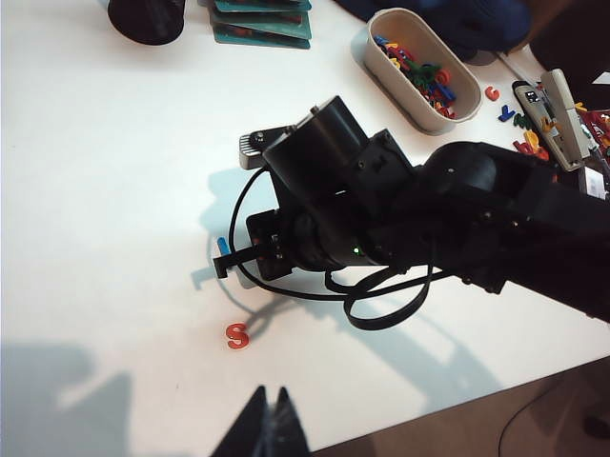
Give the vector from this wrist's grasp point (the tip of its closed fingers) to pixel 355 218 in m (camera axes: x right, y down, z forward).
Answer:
(0.035, -0.045, 0.168)

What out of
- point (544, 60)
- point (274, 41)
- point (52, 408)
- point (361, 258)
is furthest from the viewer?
point (544, 60)

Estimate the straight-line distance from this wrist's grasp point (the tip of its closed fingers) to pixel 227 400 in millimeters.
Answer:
326

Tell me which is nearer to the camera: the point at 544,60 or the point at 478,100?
the point at 478,100

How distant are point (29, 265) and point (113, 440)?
0.543 feet

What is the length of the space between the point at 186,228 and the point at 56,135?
153mm

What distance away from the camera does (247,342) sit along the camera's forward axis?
1.357 feet

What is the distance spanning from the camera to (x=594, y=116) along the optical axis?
29.87 inches

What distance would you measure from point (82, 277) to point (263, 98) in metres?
0.29

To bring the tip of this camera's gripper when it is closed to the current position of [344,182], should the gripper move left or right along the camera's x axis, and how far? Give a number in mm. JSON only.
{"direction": "right", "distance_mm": 28}

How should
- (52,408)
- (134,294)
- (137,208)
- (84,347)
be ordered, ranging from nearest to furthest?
(52,408), (84,347), (134,294), (137,208)

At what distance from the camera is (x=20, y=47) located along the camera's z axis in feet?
1.46

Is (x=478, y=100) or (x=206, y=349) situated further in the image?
(x=478, y=100)

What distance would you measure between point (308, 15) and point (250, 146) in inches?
13.56

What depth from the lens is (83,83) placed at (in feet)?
1.50

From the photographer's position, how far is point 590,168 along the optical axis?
0.69 metres

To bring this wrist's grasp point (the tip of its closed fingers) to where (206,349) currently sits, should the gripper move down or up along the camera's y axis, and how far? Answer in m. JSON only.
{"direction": "down", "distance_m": 0.073}

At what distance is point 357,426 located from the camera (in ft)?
1.39

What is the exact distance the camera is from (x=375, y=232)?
0.823ft

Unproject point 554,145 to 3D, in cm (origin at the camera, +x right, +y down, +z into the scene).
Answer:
(37.8, -13.3, 68.2)

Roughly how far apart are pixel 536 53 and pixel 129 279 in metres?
0.78

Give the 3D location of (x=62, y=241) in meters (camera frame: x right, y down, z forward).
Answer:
(-0.226, 0.010, 0.393)

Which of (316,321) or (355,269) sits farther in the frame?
(355,269)

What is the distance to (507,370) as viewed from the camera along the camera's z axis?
0.51 metres

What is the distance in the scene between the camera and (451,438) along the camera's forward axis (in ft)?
4.12

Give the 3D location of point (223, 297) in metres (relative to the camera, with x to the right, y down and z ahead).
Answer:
(-0.088, 0.067, 0.425)

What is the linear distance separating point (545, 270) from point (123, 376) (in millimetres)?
335
